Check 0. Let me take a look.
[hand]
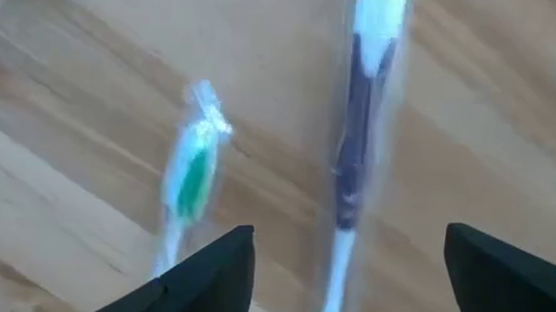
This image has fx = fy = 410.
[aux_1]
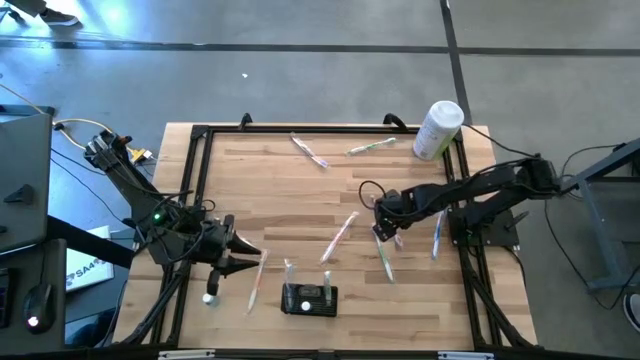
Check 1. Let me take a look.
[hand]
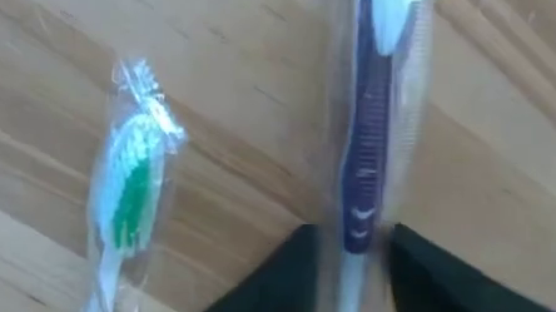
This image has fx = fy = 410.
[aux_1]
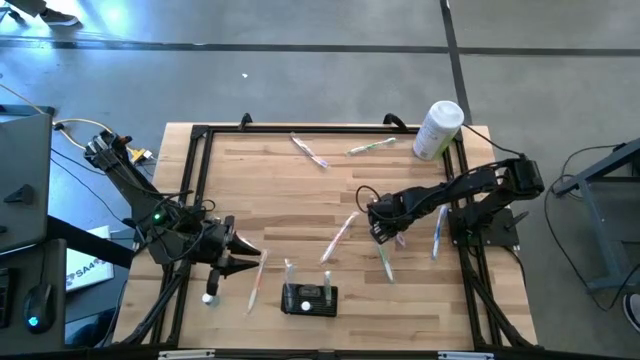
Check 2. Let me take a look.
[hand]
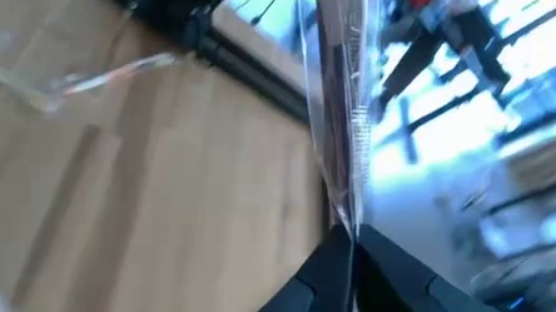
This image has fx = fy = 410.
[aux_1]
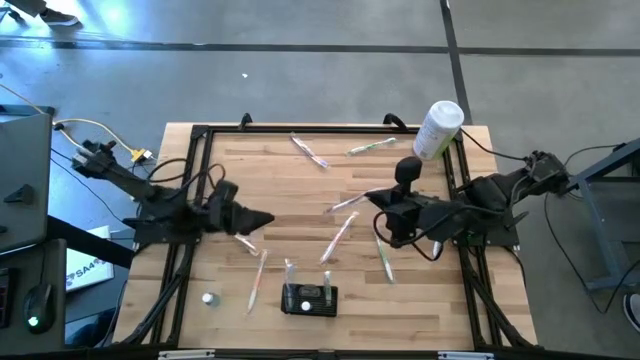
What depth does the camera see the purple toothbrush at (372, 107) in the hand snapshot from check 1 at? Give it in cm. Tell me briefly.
Depth: 8.2 centimeters.
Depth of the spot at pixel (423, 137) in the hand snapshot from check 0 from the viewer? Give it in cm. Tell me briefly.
Depth: 12.5 centimeters.
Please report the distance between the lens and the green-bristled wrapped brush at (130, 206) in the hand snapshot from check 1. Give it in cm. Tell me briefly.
About 9.6 centimeters from the camera.
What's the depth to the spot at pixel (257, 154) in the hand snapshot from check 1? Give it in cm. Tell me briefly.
Roughly 9.4 centimeters.
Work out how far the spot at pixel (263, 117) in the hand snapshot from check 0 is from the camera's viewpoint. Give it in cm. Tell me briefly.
I'd say 13.2 centimeters.
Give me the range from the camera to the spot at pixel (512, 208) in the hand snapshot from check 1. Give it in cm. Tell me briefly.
I'd estimate 9.3 centimeters.
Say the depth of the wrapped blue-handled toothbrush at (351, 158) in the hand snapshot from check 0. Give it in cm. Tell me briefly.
It's roughly 12.8 centimeters from the lens.
